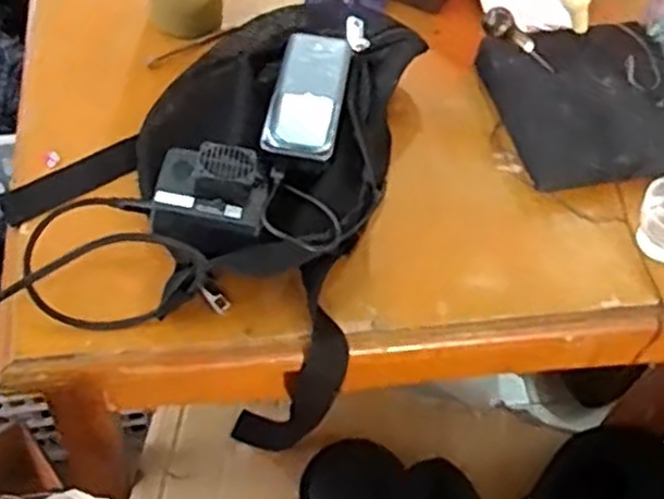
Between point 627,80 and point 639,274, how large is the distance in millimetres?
174

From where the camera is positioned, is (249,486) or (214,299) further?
(249,486)

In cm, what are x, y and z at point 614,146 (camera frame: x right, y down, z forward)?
(21.7, -8.0, 63.9)

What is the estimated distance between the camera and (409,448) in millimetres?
815

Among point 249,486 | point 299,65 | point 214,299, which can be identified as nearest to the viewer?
point 214,299

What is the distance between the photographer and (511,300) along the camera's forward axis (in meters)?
0.597

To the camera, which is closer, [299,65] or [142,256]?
[142,256]

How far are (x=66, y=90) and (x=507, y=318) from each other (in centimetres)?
40.1

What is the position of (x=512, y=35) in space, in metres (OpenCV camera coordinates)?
(0.144, -0.171, 0.650)

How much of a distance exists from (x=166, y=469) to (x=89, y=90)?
1.216 ft

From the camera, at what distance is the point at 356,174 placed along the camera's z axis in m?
0.600

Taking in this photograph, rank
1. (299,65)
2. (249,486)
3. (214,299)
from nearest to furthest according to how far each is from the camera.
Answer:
(214,299) < (299,65) < (249,486)

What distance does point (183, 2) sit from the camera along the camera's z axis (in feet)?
2.149

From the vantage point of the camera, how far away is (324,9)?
0.704 metres

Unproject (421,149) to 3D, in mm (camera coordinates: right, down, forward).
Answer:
(72, -81, 659)

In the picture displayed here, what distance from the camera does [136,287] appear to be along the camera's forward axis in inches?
21.89

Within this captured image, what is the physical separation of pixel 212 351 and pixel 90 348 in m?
0.081

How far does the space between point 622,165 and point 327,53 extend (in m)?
0.244

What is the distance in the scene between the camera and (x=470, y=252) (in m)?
0.617

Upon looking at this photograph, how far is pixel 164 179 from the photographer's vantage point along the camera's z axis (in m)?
0.553

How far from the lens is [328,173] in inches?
23.37

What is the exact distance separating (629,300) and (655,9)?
0.285m

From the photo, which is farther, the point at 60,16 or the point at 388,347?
the point at 60,16
